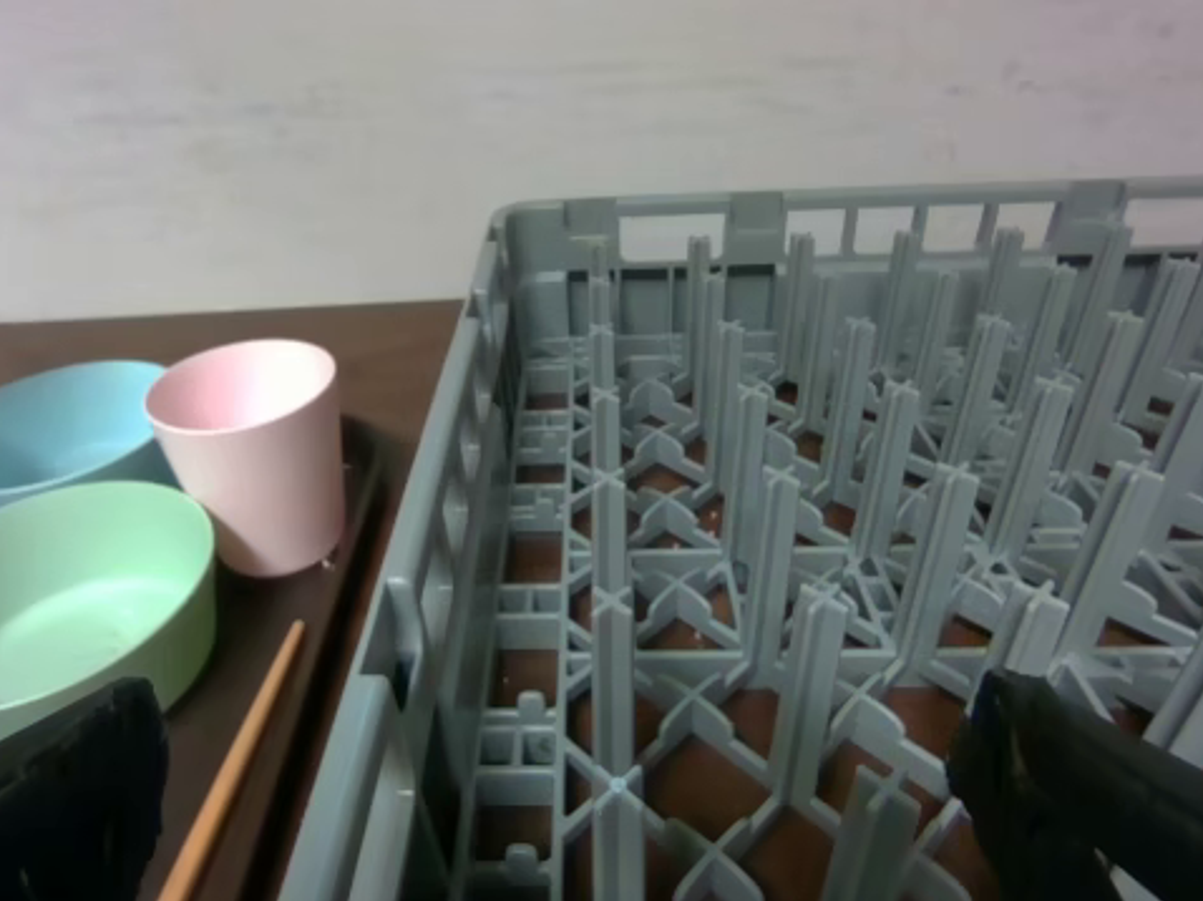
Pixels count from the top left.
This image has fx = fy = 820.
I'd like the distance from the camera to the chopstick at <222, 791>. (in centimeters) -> Its depth is about 26.1 cm.
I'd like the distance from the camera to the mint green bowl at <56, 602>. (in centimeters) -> Its depth is about 33.6 cm.
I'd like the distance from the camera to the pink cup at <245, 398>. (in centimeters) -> Its depth is about 36.1 cm.
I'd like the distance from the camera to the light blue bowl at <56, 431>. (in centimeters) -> Its depth is about 42.7 cm.
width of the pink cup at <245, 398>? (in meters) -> The pink cup at <245, 398>: about 0.064 m.
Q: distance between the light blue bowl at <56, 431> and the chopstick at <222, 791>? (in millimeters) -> About 256 mm.
